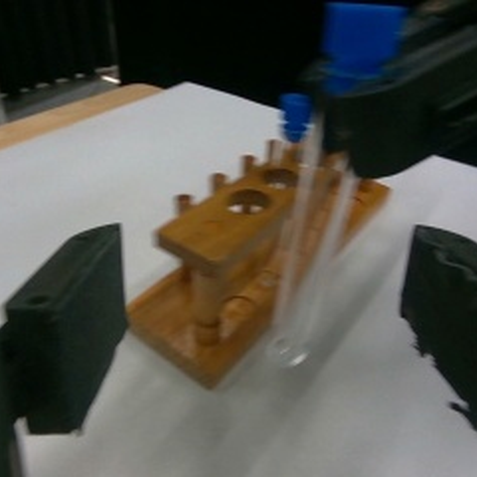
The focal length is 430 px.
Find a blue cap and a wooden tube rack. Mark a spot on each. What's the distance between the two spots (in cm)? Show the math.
Blue cap: pixel (362, 26), depth ≈ 9.4 cm
Wooden tube rack: pixel (199, 317), depth ≈ 21.5 cm
Difference in the image plane ≈ 9.5 cm
Depth difference = 21.5 - 9.4 = 12.1 cm
Distance = √(difference in the image plane² + depth difference²) = √(9.5² + 12.1²) = 15.4 cm
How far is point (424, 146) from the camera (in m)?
0.106
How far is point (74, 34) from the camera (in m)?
2.253
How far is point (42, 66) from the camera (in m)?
2.200
